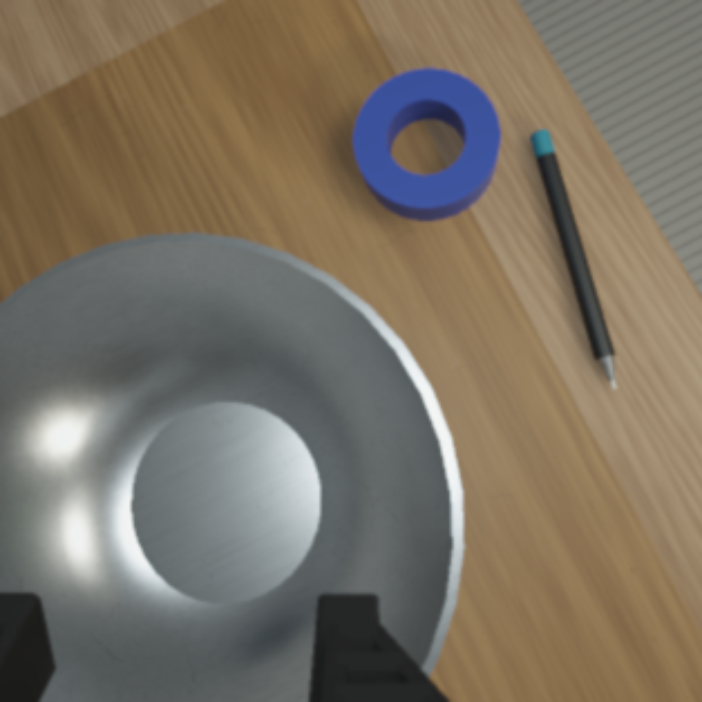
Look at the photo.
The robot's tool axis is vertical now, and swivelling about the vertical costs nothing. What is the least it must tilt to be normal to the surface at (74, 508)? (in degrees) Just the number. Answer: 38
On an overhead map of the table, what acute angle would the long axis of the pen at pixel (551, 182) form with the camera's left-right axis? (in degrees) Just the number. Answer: 77
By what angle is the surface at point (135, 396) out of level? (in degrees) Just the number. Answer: 36
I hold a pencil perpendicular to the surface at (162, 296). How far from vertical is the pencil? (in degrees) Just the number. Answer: 58
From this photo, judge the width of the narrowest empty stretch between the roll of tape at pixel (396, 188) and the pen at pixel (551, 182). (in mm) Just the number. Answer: 13
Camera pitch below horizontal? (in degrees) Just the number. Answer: 80
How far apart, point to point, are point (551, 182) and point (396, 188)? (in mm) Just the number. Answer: 63
